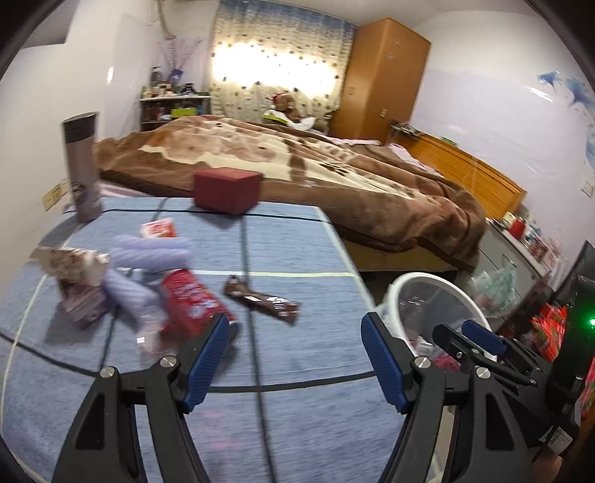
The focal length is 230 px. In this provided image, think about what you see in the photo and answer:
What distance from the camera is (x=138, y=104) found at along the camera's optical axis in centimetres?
143.9

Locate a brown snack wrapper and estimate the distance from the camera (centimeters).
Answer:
[266, 303], 25.7 centimeters

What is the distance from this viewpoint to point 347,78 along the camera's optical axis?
6.296 ft

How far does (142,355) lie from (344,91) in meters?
2.747

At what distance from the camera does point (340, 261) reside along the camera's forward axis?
356mm

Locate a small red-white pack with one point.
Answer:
(159, 227)

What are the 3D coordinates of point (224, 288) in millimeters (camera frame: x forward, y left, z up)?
(262, 84, -38)

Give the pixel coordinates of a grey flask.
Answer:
[81, 167]

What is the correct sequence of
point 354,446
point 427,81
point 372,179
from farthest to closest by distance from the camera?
point 427,81 > point 372,179 > point 354,446

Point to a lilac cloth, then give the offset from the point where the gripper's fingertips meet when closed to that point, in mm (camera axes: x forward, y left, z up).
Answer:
(148, 253), offset (79, 156, 38)

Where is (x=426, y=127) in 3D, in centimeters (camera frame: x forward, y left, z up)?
(159.2, -120.7, 117.6)

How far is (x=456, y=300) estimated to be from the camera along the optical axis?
0.363 m

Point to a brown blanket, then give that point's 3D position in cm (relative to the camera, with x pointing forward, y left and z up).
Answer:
[334,174], at (87.6, -16.3, 33.3)

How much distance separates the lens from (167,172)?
58.6cm

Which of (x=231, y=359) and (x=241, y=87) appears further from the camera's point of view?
(x=241, y=87)

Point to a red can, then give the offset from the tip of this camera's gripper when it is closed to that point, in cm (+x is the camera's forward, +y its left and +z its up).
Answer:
(193, 306), offset (5.3, 8.8, -0.9)

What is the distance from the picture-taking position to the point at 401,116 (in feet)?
5.769

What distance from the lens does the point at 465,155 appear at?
3.856ft

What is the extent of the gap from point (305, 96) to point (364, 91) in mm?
771

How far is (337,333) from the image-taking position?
25.1 cm

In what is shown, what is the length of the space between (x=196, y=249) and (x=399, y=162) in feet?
4.733

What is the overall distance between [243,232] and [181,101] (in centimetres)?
228.6

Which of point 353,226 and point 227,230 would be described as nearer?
point 227,230
